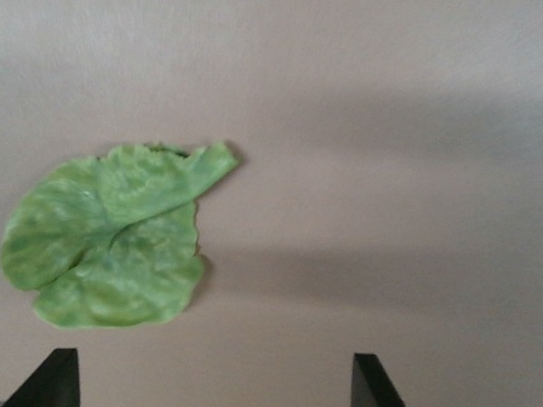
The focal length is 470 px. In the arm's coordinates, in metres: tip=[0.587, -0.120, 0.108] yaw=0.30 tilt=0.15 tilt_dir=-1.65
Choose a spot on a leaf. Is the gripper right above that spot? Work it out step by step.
Leaf: pixel (92, 236)
Going straight down, the gripper lands at: (238, 267)
Error right in the image ≈ -0.081 m
Error up in the image ≈ 0.020 m
Image right, in the arm's axes = (cos(yaw), sin(yaw)) = (cos(0.30), sin(0.30)) = (0.955, 0.296)
Image up, in the arm's axes = (-sin(yaw), cos(yaw)) = (-0.296, 0.955)
Move = error right × image right + error up × image up = -0.081 × (0.955, 0.296) + 0.020 × (-0.296, 0.955) = (-0.083, -0.005) m
Target = tip + move = (0.587, -0.120) + (-0.083, -0.005) = (0.504, -0.125) m
Distance to move = √((-0.083)² + (-0.005)²) = 0.083 m
Lined up (within 0.02 m)? 0.083 ≥ 0.02, so no
